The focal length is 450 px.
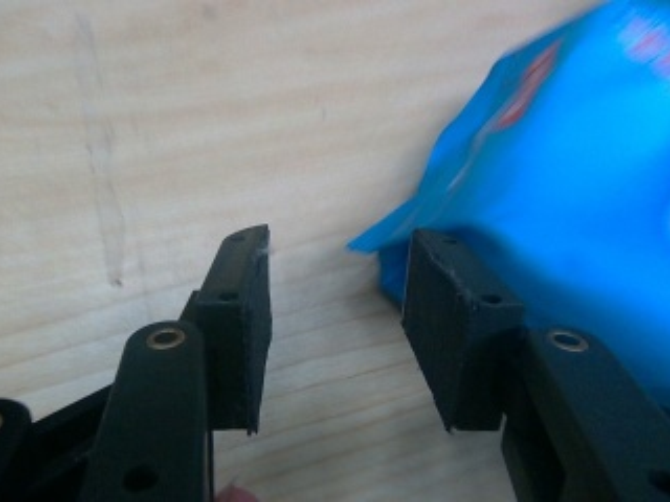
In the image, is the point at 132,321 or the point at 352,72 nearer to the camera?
the point at 132,321

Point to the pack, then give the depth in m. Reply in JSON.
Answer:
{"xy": [587, 210], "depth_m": 0.109}

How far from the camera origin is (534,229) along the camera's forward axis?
3.77 inches

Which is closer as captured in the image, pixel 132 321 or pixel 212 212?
pixel 132 321

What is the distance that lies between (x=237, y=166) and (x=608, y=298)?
0.136 metres

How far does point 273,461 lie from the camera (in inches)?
5.13

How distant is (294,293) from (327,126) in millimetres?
79

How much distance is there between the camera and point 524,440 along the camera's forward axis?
71mm

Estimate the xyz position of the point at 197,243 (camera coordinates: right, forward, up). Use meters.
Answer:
(-0.050, 0.162, 0.003)

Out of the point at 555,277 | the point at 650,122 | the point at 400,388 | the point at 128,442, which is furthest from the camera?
the point at 400,388

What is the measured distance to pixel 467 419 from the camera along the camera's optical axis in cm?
8.2

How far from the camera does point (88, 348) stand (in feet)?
0.461

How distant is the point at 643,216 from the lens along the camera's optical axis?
0.106m

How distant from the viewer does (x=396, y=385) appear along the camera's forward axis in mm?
144

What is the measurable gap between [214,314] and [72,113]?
16.3 cm

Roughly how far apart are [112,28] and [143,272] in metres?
0.140

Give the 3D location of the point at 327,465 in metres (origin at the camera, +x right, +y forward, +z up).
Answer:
(-0.002, 0.131, -0.062)

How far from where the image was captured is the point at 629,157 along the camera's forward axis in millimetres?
111
